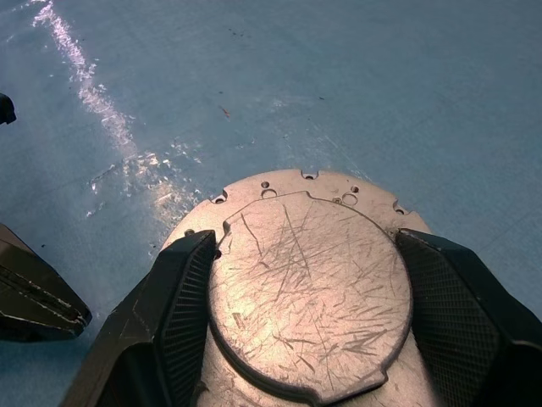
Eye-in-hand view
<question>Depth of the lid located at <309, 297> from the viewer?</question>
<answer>0.087 meters.</answer>
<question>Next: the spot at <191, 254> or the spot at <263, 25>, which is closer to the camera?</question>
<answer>The spot at <191, 254>.</answer>
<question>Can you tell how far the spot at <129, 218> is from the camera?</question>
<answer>0.161 meters.</answer>
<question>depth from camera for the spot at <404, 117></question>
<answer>0.202 meters.</answer>
